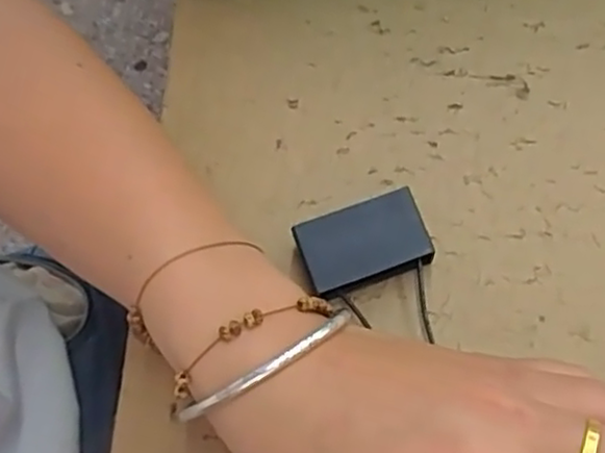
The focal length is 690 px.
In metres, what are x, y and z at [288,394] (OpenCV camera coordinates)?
(-0.004, 0.046, 0.189)

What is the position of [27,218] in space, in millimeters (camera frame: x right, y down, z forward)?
(-95, -3, 252)

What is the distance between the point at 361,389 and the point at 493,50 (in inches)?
7.49

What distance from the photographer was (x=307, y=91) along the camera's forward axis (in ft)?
1.02

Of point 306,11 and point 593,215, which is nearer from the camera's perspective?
point 593,215

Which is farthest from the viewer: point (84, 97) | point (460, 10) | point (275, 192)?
point (460, 10)

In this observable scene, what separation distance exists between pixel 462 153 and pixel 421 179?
0.073ft

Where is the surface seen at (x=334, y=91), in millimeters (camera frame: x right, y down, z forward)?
(15, -60, 311)

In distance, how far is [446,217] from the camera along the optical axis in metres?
0.28

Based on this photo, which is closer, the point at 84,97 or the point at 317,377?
the point at 317,377

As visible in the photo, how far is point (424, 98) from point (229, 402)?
167 mm

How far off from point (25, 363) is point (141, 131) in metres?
0.14

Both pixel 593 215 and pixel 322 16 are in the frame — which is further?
pixel 322 16

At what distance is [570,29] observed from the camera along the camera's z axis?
0.31 m

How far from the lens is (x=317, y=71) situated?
0.32m

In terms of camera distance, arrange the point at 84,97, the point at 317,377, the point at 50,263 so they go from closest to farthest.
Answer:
the point at 317,377
the point at 84,97
the point at 50,263

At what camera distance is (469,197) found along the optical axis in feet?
0.92

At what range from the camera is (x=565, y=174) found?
0.911 feet

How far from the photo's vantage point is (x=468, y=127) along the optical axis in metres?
0.29

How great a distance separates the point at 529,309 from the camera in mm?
254

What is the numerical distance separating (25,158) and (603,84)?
0.770 feet

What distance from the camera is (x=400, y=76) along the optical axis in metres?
0.31

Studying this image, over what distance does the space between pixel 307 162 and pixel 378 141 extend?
0.105 ft
